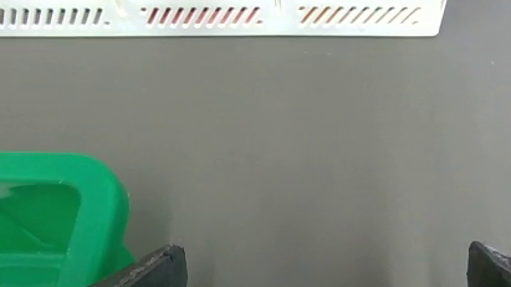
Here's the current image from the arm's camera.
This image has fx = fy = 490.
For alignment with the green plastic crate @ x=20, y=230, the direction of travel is left.
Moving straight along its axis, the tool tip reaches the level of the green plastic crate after 0.027 m.
